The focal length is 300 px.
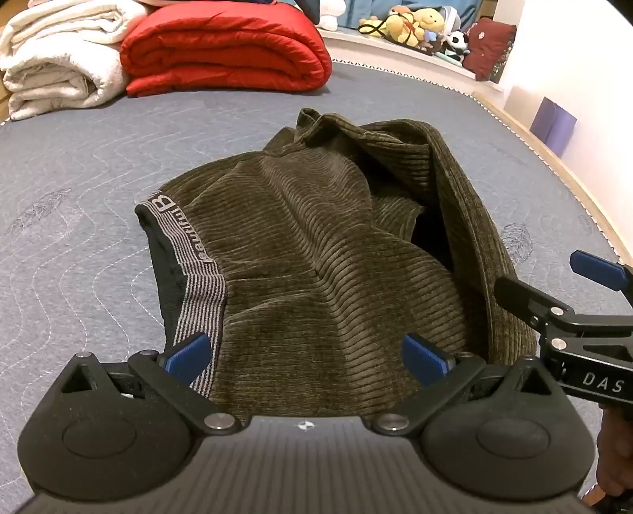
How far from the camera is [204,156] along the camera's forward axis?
488mm

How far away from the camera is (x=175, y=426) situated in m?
0.059

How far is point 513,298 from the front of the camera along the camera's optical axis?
14.6cm

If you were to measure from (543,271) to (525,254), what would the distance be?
50 millimetres

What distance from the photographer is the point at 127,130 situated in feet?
1.775

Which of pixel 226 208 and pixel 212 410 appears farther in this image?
pixel 226 208

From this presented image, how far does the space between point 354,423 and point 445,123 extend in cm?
103.3

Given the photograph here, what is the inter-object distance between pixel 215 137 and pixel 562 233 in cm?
85.5

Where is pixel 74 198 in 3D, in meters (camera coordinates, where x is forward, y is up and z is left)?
(0.373, 0.113, 0.405)

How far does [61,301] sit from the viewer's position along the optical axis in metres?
0.258

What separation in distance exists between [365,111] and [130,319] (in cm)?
78.4

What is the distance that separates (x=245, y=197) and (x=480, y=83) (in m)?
1.626

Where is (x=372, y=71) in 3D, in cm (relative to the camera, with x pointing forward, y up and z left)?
(115.9, 91.2, -29.1)

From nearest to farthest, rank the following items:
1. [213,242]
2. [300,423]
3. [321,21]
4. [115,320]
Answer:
[300,423]
[115,320]
[213,242]
[321,21]

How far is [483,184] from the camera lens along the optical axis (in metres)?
0.590

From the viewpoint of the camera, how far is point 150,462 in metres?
0.045

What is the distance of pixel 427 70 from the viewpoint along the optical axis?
120.8cm

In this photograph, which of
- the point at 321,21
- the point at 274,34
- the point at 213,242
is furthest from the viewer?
the point at 321,21

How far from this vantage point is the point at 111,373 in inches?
3.26

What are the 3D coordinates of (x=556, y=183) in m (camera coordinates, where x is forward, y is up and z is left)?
(0.762, 0.294, -0.889)

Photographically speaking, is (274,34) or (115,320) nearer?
(115,320)

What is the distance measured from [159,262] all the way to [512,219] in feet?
2.129
